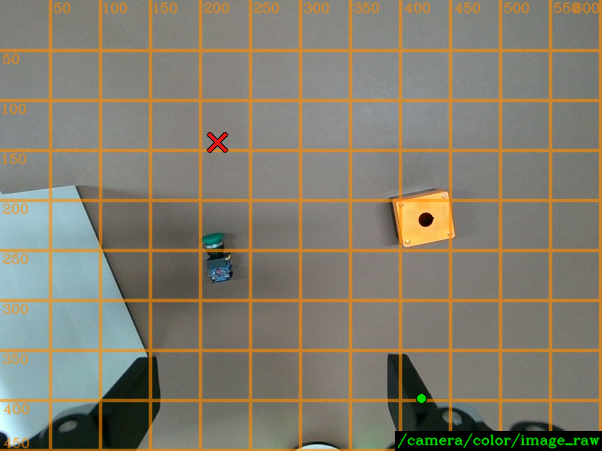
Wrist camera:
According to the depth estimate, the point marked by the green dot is 4.6 in from the camera.
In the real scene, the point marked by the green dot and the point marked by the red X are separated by 22.5 in, point to point.
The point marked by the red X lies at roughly 24.8 in from the camera.
